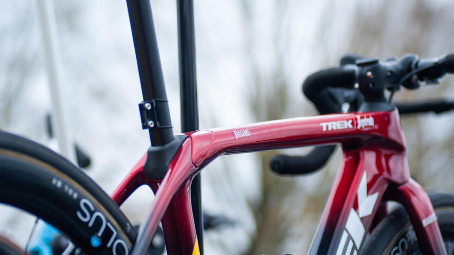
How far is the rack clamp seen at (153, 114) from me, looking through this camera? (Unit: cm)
about 87.0 cm
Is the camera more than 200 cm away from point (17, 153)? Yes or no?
no
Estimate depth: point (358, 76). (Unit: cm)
about 112.3 cm
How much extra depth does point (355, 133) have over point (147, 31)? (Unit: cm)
about 22.7 cm
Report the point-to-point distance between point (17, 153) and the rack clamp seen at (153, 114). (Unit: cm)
about 20.8 cm
